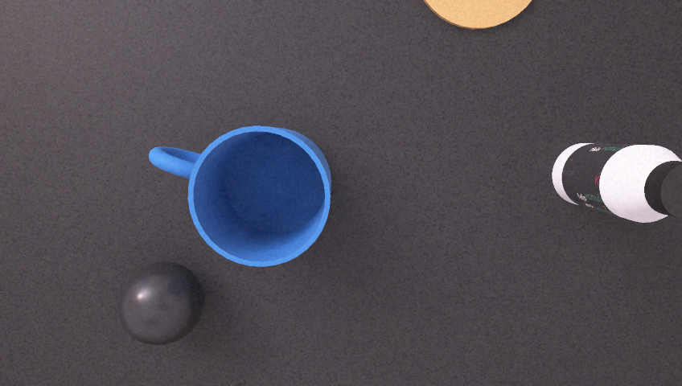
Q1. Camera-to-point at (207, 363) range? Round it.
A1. ~14 inches

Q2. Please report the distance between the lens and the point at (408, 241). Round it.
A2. ~14 inches

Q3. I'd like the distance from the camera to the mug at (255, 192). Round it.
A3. ~13 inches

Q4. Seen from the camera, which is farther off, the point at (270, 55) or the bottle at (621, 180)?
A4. The point at (270, 55)

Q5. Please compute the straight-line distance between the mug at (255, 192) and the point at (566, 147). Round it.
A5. ~9 inches

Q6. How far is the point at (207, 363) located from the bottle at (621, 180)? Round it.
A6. ~12 inches

